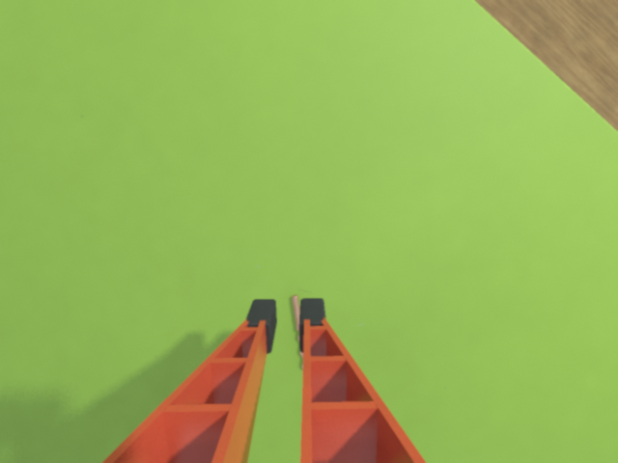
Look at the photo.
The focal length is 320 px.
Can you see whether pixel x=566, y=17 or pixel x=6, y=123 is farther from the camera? Pixel x=566, y=17
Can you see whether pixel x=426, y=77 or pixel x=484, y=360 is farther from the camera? Pixel x=484, y=360
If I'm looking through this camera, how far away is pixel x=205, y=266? 22.3 cm
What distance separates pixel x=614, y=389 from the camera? 22.9 cm
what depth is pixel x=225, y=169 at 20.8 cm
